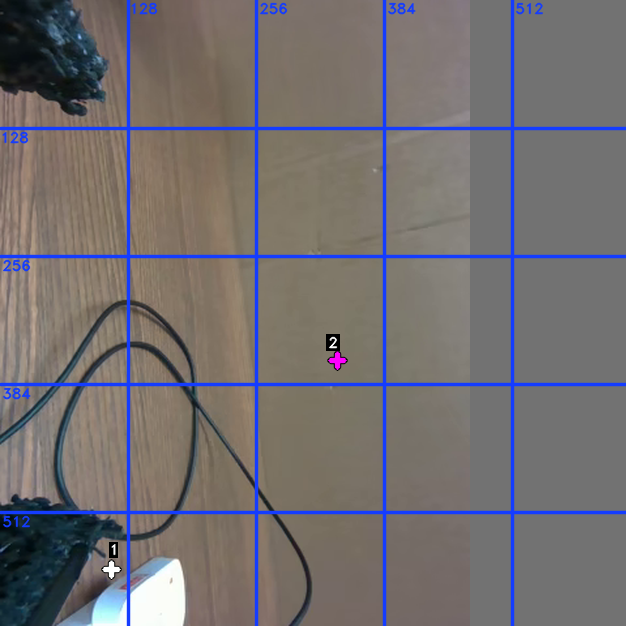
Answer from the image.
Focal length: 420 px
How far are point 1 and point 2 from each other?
37.7 centimeters
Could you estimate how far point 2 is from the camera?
59.1 centimeters
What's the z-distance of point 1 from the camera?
33.3 centimeters
